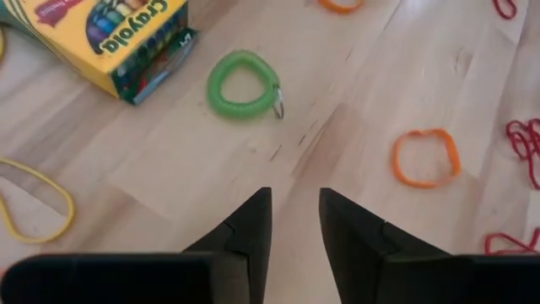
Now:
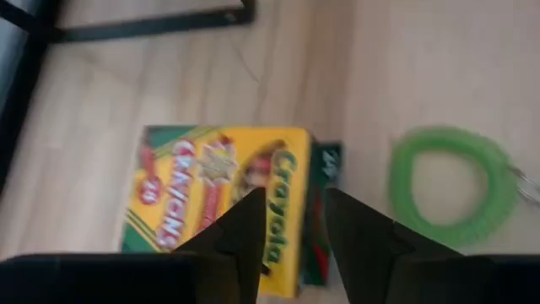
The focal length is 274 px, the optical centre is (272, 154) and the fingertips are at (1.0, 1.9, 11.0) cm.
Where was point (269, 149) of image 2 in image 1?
out of view
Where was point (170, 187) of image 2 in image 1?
out of view
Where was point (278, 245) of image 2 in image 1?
[118, 43]
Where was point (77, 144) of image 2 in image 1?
out of view
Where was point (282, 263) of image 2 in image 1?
[114, 54]
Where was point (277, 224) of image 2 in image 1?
[127, 33]
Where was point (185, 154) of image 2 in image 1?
out of view
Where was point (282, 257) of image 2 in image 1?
[116, 51]
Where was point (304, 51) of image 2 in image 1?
out of view
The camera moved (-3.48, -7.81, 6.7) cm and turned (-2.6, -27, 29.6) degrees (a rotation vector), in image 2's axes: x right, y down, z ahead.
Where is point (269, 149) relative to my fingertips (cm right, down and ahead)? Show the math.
Match in image 1: out of view, so can't triangulate
Depth by eye ≈ 12.6 cm
Right of the camera = (x − centre x) × depth / focal length = (269 − 272) × 12.6 / 274 = -0.1 cm
Down from the camera = (y − centre y) × depth / focal length = (149 − 154) × 12.6 / 274 = -0.2 cm
From the fingertips = (right, down, depth) − fingertips = (-0.1, -0.2, 12.6) − (1.0, 1.9, 11.0) = (-1.1, -2.1, 1.6) cm
Is that point where the fingertips would close? no
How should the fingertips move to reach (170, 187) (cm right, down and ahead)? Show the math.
Match in image 1: out of view, so can't triangulate
Depth by eye ≈ 13.9 cm
Right of the camera = (x − centre x) × depth / focal length = (170 − 272) × 13.9 / 274 = -5.2 cm
Down from the camera = (y − centre y) × depth / focal length = (187 − 154) × 13.9 / 274 = 1.7 cm
From the fingertips = (right, down, depth) − fingertips = (-5.2, 1.7, 13.9) − (1.0, 1.9, 11.0) = (-6.2, -0.2, 2.9) cm
Is that point where the fingertips would close? no
